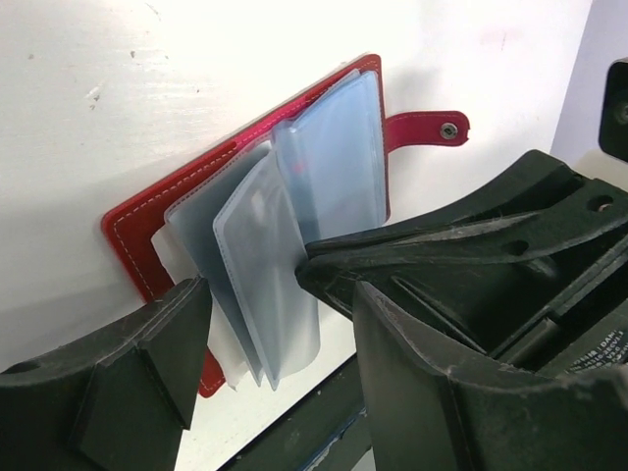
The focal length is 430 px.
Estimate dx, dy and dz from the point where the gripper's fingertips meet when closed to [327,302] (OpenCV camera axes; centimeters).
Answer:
(1.7, 0.8, 1.9)

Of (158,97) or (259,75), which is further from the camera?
(259,75)

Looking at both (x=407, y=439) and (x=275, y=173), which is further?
(x=275, y=173)

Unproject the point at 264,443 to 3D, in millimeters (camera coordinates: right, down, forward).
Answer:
(-30, 126, 254)

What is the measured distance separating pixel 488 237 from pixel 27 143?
0.16 m

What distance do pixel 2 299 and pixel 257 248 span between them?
79 millimetres

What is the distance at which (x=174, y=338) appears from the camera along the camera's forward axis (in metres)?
0.10

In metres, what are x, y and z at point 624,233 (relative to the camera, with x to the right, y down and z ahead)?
(0.109, -0.001, 0.154)

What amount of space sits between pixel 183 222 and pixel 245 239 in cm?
2.4

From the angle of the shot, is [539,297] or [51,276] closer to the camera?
[51,276]

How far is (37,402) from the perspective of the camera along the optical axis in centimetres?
4.9

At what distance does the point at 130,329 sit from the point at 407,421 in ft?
0.20

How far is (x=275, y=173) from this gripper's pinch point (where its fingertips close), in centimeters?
4.9

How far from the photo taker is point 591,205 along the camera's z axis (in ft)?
0.54

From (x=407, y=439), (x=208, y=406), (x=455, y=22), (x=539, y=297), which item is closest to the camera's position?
(x=407, y=439)

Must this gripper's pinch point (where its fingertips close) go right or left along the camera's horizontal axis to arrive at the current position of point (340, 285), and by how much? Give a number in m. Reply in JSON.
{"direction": "right", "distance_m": 0.022}

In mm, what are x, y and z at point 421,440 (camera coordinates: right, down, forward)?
(17, 32, 67)

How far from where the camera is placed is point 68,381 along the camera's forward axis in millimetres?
59

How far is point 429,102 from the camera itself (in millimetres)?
287

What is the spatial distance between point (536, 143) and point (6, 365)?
1.962 ft

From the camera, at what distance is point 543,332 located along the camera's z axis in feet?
0.55

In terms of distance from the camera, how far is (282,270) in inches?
6.69

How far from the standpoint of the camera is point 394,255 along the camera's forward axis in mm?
166

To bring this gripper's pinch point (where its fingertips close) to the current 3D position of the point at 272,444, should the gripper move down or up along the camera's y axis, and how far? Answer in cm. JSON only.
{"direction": "down", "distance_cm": 11.3}

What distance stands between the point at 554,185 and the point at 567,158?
54.1 centimetres

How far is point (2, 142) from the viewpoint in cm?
10.5

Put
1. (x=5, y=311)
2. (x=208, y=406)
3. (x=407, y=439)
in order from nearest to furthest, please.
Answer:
(x=407, y=439) → (x=5, y=311) → (x=208, y=406)
